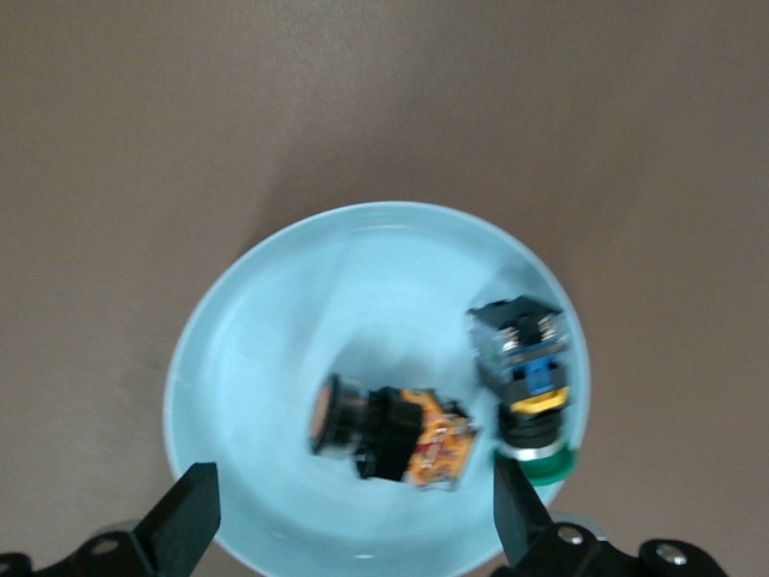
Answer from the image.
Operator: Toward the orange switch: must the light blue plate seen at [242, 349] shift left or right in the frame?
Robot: Right
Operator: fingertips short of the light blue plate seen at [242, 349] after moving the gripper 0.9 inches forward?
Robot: Yes
